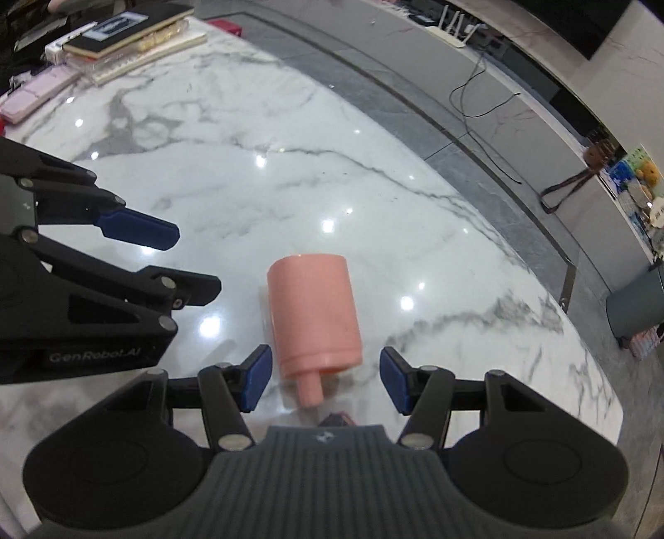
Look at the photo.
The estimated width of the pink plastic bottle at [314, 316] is 5.4 cm.
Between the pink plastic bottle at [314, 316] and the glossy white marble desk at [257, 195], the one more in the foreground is the pink plastic bottle.
